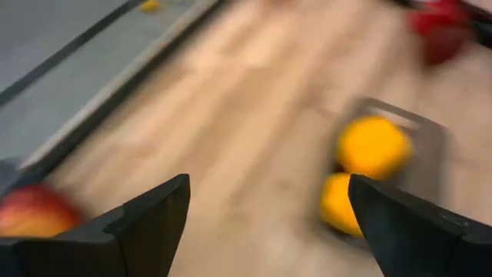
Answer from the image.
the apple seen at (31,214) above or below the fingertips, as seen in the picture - below
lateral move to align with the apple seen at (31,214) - left 24.0 cm
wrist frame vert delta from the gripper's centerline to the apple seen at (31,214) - down 10.6 cm
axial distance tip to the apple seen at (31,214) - 12.1 cm
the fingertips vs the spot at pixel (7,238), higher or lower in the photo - higher
